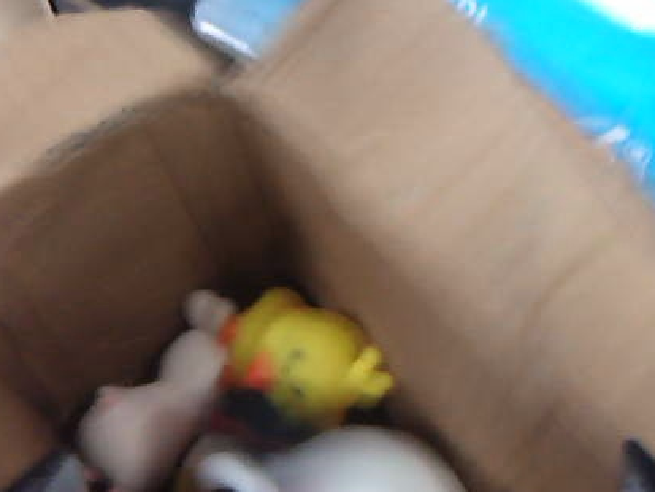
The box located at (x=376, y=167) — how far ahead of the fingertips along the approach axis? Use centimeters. 9.1 cm
